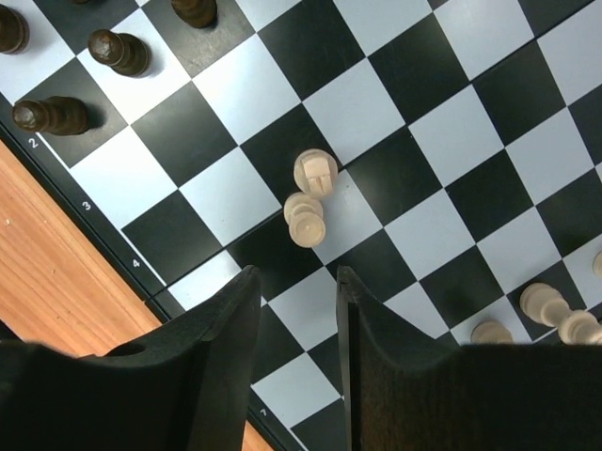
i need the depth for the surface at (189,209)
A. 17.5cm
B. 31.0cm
A. 17.5cm
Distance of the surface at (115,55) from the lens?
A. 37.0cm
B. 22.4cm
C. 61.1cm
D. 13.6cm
D. 13.6cm
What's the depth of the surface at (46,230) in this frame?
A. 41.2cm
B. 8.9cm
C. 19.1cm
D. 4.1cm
C. 19.1cm
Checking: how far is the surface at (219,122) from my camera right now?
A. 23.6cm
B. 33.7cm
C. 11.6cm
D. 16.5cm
D. 16.5cm
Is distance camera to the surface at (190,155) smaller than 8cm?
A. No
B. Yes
A. No
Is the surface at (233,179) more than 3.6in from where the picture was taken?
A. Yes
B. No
A. Yes
